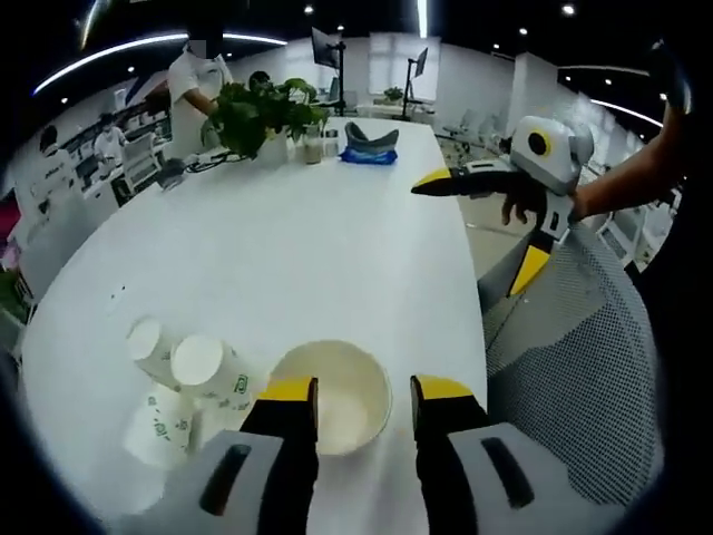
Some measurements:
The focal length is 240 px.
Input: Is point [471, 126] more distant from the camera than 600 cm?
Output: nope
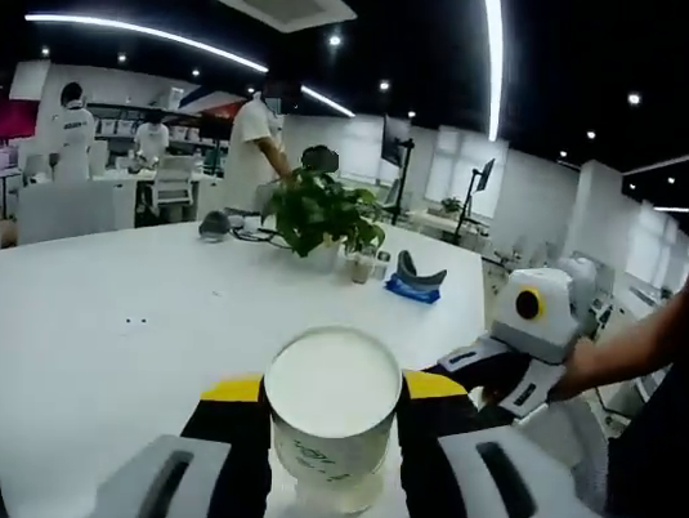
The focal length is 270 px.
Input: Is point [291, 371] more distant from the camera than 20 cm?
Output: nope
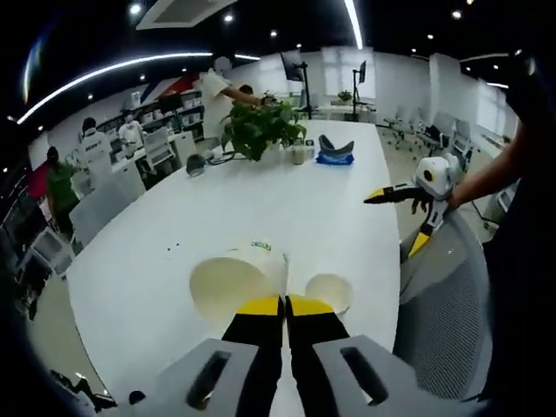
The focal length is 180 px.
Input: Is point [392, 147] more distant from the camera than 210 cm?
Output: yep
